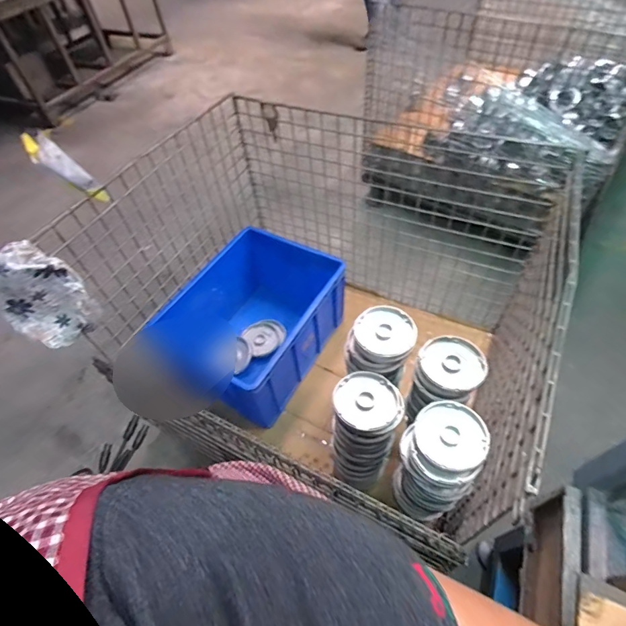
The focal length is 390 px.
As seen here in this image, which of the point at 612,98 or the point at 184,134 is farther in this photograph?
the point at 612,98

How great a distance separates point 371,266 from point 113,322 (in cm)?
88.5

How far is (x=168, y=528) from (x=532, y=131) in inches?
72.39

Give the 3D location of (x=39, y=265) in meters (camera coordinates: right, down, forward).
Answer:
(-0.533, -0.092, 0.750)

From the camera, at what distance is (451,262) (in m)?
1.230

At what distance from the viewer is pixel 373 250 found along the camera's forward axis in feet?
4.542

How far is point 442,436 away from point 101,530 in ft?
2.470

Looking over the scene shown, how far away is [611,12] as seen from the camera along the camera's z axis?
1.928 meters

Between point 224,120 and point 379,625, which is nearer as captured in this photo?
point 379,625

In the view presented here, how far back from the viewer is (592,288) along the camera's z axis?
6.169 feet

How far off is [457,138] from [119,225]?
1.396 metres

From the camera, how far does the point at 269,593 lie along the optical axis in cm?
12.7

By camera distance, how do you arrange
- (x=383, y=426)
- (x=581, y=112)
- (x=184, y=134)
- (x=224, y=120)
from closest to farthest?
(x=383, y=426), (x=184, y=134), (x=224, y=120), (x=581, y=112)

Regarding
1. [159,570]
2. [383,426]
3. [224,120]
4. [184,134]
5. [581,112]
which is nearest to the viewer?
[159,570]

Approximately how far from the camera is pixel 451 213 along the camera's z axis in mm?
1121

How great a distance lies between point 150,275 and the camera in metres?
1.080

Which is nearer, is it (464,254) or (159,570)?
(159,570)

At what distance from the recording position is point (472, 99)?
70.66 inches

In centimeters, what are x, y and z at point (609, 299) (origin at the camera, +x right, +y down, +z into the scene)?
(139.4, -6.2, 181.0)

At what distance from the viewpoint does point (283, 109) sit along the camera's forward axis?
1.124 meters

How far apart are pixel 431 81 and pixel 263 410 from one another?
1.496m

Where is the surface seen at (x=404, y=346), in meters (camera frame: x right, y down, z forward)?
(0.211, 0.078, 0.885)

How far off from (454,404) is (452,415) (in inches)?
1.12
